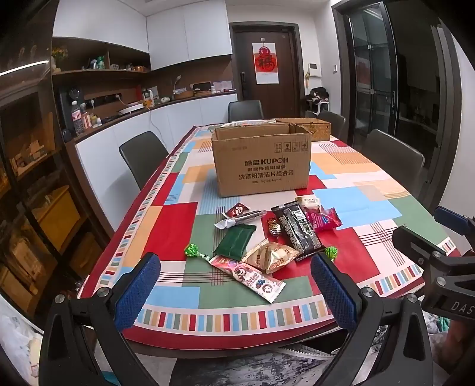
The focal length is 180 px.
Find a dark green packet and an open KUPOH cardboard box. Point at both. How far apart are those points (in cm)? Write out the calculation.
Dark green packet: at (235, 240), depth ≈ 32.3 cm
Open KUPOH cardboard box: at (261, 161), depth ≈ 40.7 cm
Gap across the image ≈ 17.2 cm
Depth gap = 40.7 − 32.3 = 8.4 cm
Distance = √(gap across the image² + depth gap²) = √(17.2² + 8.4²) = 19.1 cm
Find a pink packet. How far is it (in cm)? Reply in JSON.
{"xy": [323, 218], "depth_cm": 32.1}
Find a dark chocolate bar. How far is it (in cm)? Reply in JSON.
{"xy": [297, 229], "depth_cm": 31.3}
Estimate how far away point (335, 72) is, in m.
1.574
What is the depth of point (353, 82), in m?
1.398
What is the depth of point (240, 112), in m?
1.804
